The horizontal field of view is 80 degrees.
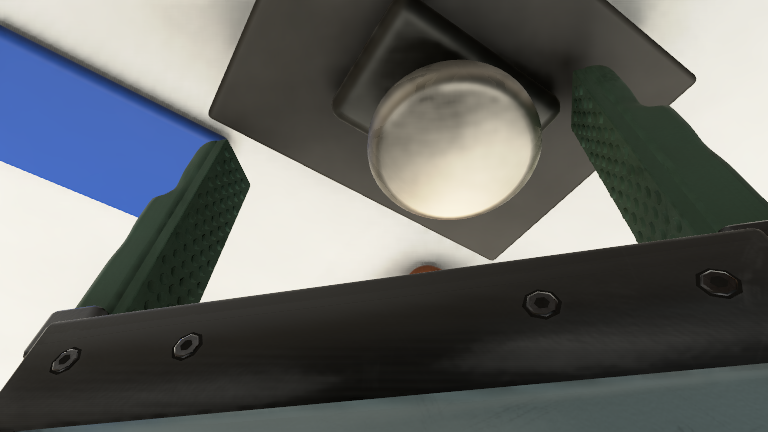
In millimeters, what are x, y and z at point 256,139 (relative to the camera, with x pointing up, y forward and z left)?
(27, 163, 45)

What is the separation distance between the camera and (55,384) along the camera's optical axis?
2.65 inches

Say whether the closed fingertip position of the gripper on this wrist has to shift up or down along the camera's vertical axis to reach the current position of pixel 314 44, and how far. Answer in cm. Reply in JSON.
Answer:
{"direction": "up", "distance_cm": 2.6}

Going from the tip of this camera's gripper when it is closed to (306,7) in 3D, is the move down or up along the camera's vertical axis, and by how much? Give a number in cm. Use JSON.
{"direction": "up", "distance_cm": 3.4}

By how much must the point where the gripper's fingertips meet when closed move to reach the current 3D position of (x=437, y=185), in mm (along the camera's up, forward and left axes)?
(-18, -20, -11)

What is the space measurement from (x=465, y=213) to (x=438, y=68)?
4.4 cm

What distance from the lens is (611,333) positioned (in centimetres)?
5.4

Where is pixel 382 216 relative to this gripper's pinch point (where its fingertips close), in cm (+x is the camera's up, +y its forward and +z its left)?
(-2.7, 9.6, 0.5)

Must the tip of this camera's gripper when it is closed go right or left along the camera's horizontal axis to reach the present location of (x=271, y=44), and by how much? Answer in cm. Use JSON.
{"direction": "left", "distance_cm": 3.9}

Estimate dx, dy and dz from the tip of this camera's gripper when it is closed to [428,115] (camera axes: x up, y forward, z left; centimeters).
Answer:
(-0.2, -3.4, -0.8)

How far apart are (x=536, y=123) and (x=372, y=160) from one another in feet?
0.14

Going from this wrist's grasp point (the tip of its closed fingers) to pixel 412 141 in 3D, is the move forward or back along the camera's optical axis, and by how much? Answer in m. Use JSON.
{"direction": "back", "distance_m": 0.029}

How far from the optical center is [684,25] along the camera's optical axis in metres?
0.18

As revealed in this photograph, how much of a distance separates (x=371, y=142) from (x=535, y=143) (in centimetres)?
4.4

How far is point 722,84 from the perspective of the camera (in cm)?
19.6

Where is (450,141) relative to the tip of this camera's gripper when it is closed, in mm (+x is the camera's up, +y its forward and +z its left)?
(-7, -29, -14)

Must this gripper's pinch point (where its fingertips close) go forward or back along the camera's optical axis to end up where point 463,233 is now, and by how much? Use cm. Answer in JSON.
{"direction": "forward", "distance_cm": 4.0}

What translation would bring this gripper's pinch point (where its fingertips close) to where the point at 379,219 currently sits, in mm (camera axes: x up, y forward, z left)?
(-29, 97, 6)

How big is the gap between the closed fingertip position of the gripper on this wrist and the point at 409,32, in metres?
0.03

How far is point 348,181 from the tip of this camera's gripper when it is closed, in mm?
33
